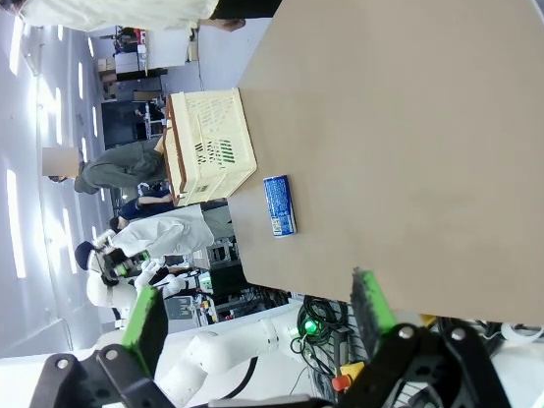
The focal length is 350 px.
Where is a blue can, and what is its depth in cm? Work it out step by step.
Position in the image: (277, 186)
Edges: (275, 177), (285, 235)
Size in pixels = √((285 − 275)² + (235 − 177)²) = 59 px
True size ≈ 13.0 cm
Distance from the camera = focal length × true size / size in pixels = 350 × 13.0 / 59 = 77.1 cm
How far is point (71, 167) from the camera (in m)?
2.05
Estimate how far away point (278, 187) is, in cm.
76.9
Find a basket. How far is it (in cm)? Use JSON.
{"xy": [209, 154], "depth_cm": 91.6}
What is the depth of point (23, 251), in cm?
290.1
